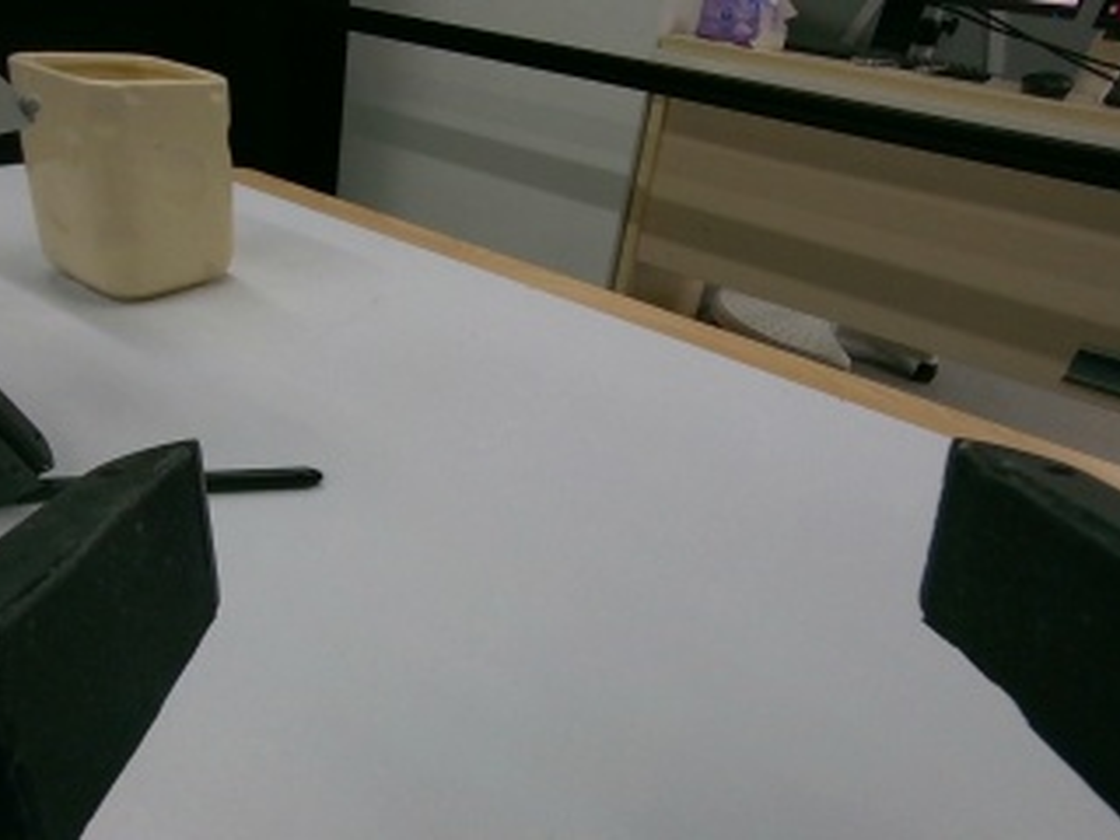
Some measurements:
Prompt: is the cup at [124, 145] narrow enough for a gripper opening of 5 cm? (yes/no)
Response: no

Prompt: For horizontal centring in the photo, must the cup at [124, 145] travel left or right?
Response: right

